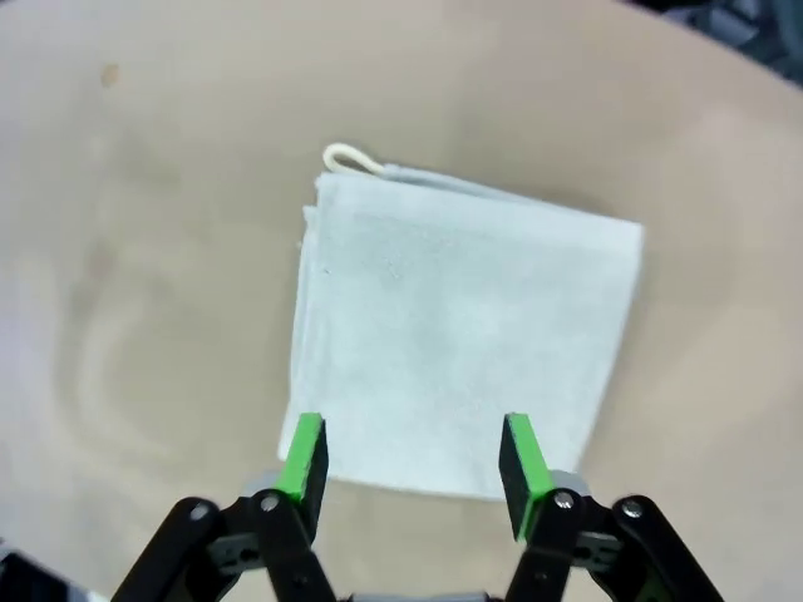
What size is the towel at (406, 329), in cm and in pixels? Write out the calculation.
True span ~ 20.1 cm
Opposite edges: (297, 300), (607, 383)
Apparent span = sqrt((607 - 297)**2 + (383 - 300)**2) = 321 px
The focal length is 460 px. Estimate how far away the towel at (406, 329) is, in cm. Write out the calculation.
Distance from the camera = focal length * true span / apparent span = 460 * 20.1 / 321 = 28.8 cm
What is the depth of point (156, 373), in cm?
28.3
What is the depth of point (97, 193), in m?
0.260
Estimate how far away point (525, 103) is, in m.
0.241
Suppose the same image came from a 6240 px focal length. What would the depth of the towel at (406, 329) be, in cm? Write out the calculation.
Distance from the camera = focal length * true span / apparent span = 6240 * 20.1 / 321 = 390.7 cm
